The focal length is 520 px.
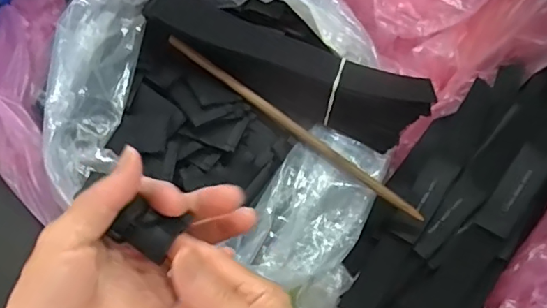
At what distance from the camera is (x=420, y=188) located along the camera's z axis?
59.1cm

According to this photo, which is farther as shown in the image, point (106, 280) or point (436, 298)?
point (436, 298)

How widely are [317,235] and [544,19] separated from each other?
0.354 meters

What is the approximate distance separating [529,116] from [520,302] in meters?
0.206

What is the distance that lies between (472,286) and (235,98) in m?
0.332

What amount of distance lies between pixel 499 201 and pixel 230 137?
0.985 feet

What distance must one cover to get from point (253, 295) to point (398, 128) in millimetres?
353

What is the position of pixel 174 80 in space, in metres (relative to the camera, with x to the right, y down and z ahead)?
(-0.114, -0.085, 0.602)

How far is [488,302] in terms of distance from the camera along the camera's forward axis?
0.576m

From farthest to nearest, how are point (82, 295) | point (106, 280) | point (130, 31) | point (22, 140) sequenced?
point (130, 31)
point (22, 140)
point (106, 280)
point (82, 295)

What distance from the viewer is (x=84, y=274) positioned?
252mm

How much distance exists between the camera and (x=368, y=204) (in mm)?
579

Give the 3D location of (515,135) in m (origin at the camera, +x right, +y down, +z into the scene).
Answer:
(0.271, -0.020, 0.582)

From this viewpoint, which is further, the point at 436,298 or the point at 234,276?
the point at 436,298

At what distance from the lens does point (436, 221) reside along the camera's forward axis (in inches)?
23.03

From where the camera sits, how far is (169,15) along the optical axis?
0.567 metres

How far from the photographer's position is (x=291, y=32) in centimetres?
61.9

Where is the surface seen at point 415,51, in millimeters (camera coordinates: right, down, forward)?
(167, -121, 615)

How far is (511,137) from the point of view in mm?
583

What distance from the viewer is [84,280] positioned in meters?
0.252

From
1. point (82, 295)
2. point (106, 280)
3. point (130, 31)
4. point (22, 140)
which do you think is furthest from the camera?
point (130, 31)

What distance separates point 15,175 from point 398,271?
1.369ft

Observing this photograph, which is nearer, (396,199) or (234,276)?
(234,276)
